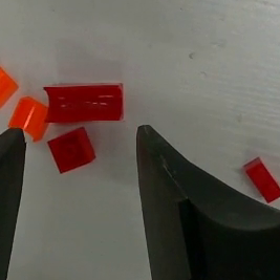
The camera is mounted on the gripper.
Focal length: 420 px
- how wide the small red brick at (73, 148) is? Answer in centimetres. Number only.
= 1.9
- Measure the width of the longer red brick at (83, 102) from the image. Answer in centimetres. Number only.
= 1.6
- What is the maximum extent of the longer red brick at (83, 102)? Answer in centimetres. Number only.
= 3.3
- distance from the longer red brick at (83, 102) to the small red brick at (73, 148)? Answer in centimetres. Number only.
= 2.2
